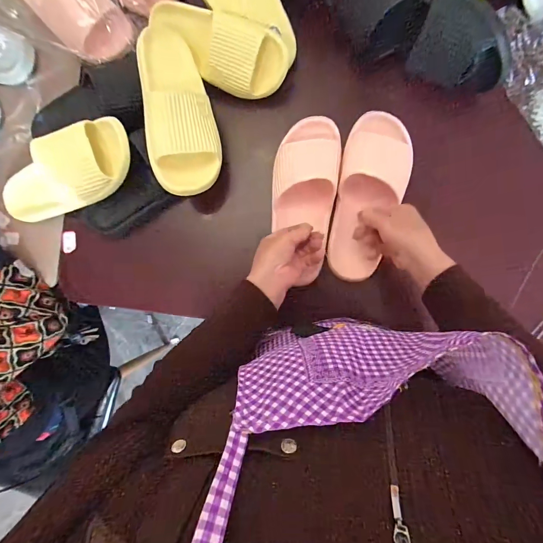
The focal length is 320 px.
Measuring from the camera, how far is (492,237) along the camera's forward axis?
520 millimetres

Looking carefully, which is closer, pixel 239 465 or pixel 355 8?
pixel 239 465

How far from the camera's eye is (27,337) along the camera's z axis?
20.92 inches

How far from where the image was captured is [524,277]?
508 mm

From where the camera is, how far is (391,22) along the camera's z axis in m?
0.46

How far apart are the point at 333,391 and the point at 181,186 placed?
0.38 m

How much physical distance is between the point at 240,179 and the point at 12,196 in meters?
0.39

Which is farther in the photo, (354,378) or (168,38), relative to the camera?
(168,38)

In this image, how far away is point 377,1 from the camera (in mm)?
450

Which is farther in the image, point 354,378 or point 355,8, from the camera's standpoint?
point 355,8

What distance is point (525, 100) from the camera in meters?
0.49

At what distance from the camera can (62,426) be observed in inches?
32.48

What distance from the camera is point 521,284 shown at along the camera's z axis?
509mm

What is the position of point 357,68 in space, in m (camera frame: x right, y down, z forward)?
(0.134, -0.315, 0.501)

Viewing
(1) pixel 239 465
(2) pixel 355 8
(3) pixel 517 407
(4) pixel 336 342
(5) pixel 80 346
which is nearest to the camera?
(1) pixel 239 465

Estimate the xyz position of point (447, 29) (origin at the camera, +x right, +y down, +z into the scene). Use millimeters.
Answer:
(241, -331, 442)

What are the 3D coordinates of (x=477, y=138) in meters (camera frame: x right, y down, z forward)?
(0.314, -0.202, 0.492)

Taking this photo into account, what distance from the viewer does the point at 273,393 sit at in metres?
0.22

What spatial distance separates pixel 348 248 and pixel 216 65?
0.34 m

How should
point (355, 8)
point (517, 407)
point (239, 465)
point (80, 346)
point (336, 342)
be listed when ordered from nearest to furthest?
point (239, 465), point (517, 407), point (336, 342), point (355, 8), point (80, 346)

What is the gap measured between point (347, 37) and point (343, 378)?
1.641 ft

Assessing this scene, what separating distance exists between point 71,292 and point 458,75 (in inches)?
28.51

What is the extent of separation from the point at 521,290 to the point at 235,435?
1.742 feet
